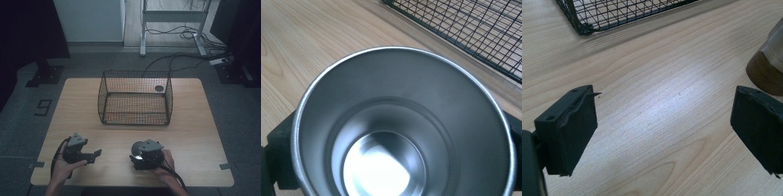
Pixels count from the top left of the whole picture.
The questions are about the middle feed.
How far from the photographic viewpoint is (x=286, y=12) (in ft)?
0.784

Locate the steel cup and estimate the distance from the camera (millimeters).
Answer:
[403, 126], 113 millimeters

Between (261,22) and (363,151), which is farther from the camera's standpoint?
(261,22)

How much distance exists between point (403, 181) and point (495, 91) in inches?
5.54

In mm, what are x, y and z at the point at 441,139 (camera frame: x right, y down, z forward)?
(27, 23, 97)

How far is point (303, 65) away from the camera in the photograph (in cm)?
18.5

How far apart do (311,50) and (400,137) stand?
0.152m

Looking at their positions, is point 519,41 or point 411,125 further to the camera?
point 519,41

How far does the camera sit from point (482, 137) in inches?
3.03

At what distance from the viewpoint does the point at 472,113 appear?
81 millimetres

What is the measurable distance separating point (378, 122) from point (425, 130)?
29mm

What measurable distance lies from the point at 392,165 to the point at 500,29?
24.0 cm

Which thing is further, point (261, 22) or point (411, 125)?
point (261, 22)

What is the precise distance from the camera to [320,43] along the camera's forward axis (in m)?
0.208

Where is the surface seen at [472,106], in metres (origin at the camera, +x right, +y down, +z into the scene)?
(0.036, 0.004, 0.081)

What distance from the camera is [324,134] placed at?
0.081m

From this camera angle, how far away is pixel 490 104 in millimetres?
75

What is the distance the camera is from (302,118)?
6.2 centimetres
